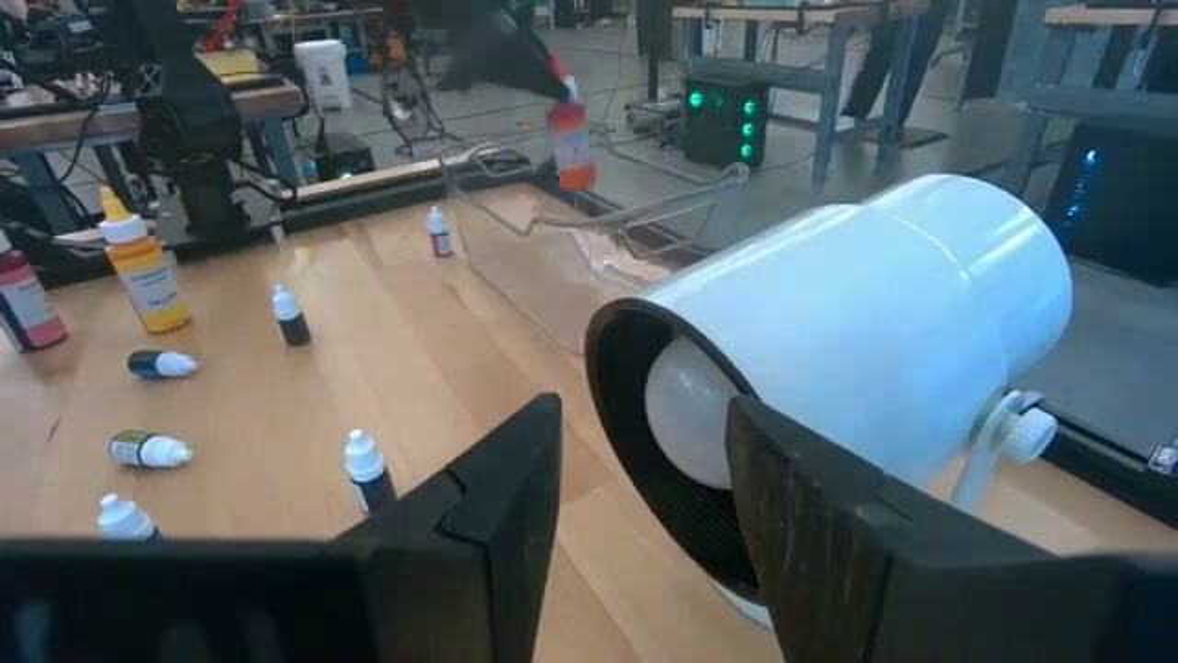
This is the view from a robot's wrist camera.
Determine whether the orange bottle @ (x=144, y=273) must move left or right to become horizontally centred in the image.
right
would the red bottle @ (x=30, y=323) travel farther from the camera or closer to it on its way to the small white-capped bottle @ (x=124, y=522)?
closer
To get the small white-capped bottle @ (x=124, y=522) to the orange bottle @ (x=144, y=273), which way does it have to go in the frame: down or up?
up
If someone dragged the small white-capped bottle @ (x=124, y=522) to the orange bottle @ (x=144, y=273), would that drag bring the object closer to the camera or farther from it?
farther
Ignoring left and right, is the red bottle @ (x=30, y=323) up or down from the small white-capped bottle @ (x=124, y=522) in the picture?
up
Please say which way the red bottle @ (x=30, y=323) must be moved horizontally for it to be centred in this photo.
right
